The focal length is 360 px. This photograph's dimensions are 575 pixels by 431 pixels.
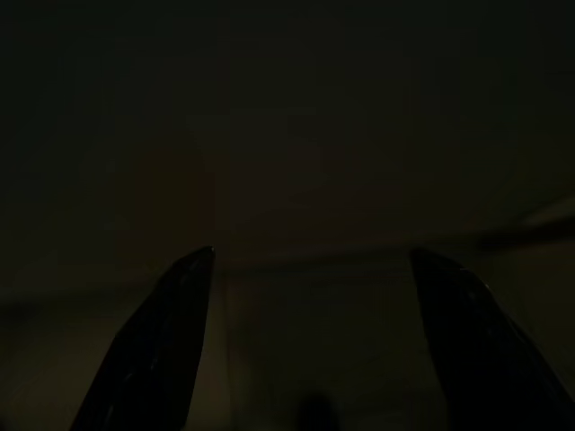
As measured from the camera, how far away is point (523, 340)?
6.9cm

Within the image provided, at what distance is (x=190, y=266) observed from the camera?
8.8cm

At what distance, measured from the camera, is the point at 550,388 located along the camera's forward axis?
0.06 metres

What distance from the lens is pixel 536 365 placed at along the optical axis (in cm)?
6.5
